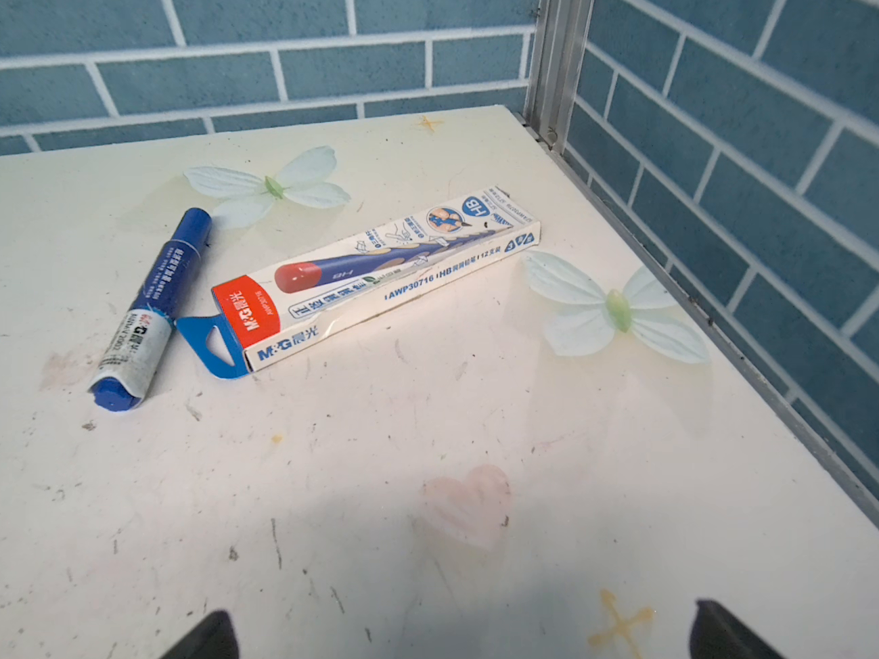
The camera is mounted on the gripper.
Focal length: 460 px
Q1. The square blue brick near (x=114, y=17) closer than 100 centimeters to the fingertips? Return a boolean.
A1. true

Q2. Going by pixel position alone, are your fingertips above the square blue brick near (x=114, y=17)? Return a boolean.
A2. false

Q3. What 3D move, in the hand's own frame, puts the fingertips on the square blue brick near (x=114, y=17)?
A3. 22.9 centimeters to the left, then 14.3 centimeters up, then 30.3 centimeters forward

